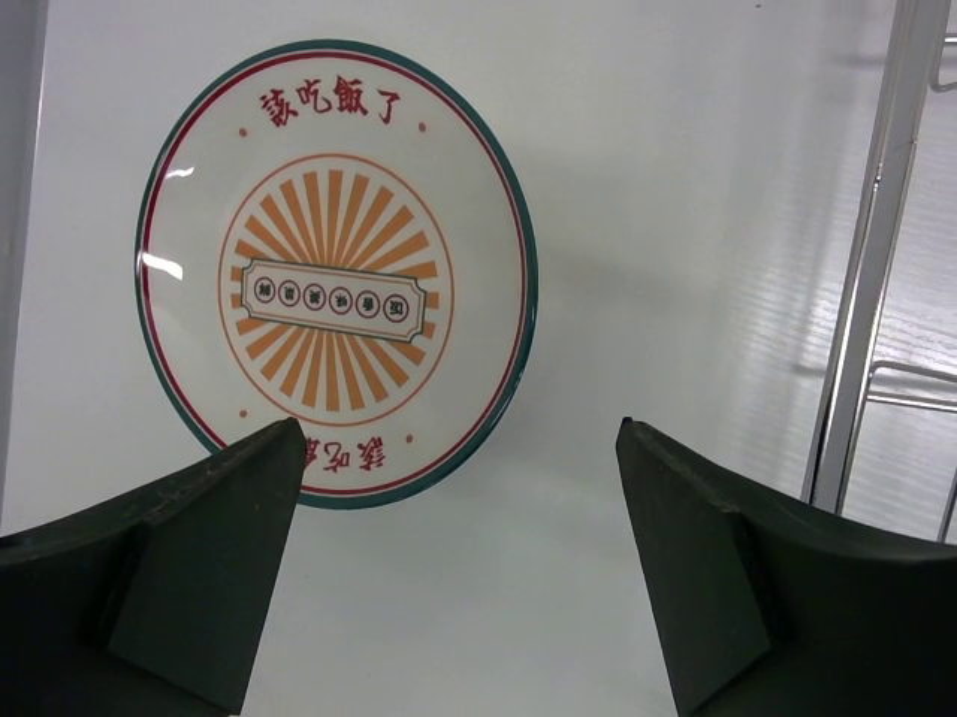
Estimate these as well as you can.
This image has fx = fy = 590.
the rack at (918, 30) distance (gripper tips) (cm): 20.3
